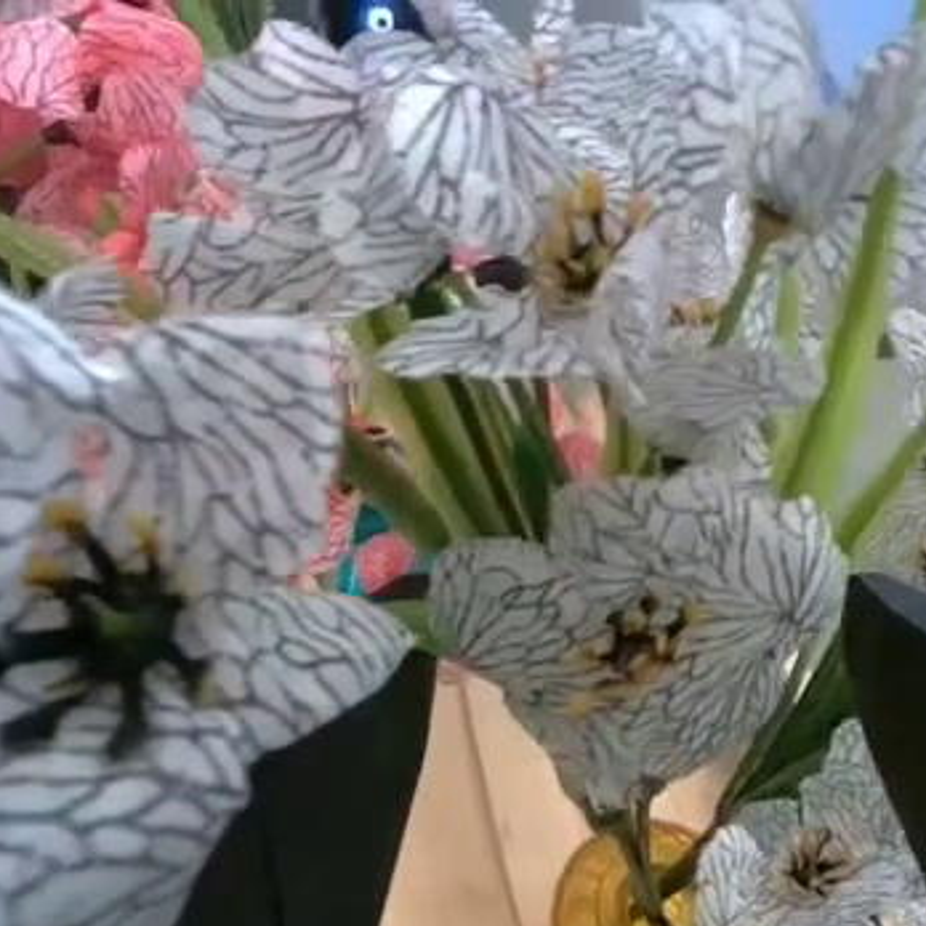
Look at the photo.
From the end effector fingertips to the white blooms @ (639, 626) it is 0.6 cm.
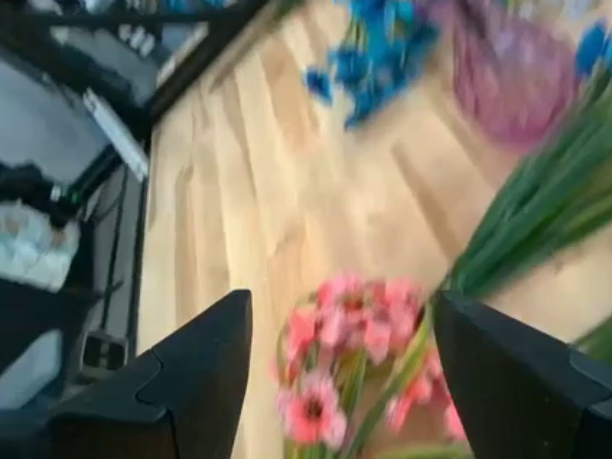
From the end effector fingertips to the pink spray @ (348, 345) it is 13.9 cm.
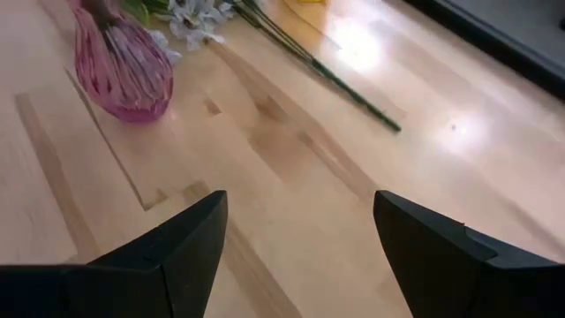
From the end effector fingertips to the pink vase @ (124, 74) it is 14.8 cm.
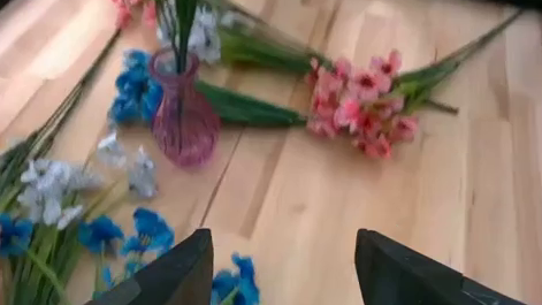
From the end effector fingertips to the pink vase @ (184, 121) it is 21.8 cm.
